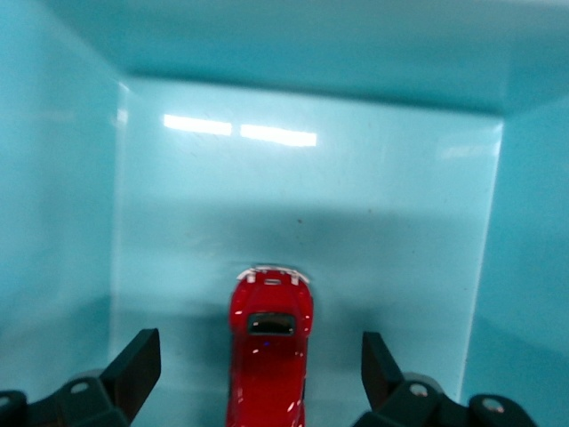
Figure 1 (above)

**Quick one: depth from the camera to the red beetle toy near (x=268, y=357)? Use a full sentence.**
The picture puts the red beetle toy near (x=268, y=357) at a depth of 0.174 meters.

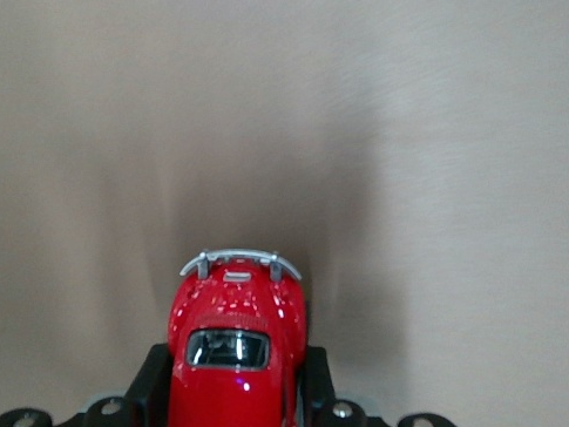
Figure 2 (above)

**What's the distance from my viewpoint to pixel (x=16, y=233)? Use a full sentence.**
In this image, the depth of pixel (x=16, y=233) is roughly 0.165 meters.

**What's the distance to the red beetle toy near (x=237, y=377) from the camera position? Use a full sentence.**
The camera sees the red beetle toy near (x=237, y=377) at a depth of 0.125 meters.

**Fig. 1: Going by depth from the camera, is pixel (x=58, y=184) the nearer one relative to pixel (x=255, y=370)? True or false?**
True.

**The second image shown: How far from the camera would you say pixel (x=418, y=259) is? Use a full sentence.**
The camera depth at pixel (x=418, y=259) is 0.154 meters.

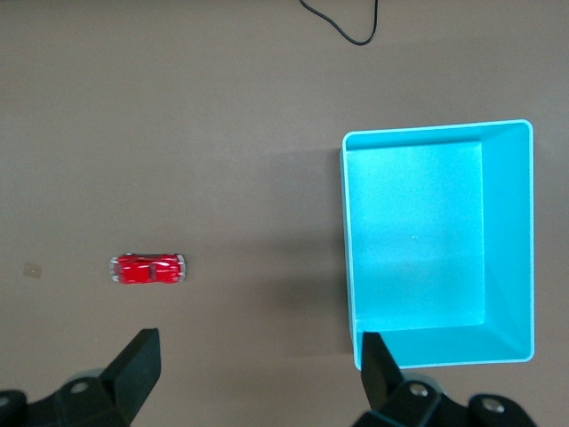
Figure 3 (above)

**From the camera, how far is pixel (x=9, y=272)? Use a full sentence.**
From the look of it, pixel (x=9, y=272) is 0.562 meters from the camera.

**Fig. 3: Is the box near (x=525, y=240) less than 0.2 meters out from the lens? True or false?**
False.

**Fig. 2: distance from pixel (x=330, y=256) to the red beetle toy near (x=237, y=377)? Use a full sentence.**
The direct distance between pixel (x=330, y=256) and the red beetle toy near (x=237, y=377) works out to 0.053 meters.

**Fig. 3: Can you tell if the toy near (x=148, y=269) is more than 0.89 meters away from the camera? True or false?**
False.

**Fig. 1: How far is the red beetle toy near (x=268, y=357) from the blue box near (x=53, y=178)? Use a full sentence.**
The estimated distance from the blue box near (x=53, y=178) to the red beetle toy near (x=268, y=357) is 0.129 meters.

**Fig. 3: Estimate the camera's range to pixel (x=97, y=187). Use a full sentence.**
Along the camera's viewing axis, pixel (x=97, y=187) is 0.547 meters out.

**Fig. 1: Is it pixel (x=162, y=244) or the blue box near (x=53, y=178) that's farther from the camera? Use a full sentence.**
When pixel (x=162, y=244) and the blue box near (x=53, y=178) are compared by camera distance, the farther is pixel (x=162, y=244).

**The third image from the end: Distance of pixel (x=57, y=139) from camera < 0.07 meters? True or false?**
False.

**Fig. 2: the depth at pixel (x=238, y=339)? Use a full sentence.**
Pixel (x=238, y=339) appears at a camera distance of 0.130 meters.

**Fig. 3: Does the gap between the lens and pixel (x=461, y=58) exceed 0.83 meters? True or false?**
False.

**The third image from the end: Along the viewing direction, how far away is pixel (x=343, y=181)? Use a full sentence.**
From where the picture was taken, pixel (x=343, y=181) is about 0.199 meters away.

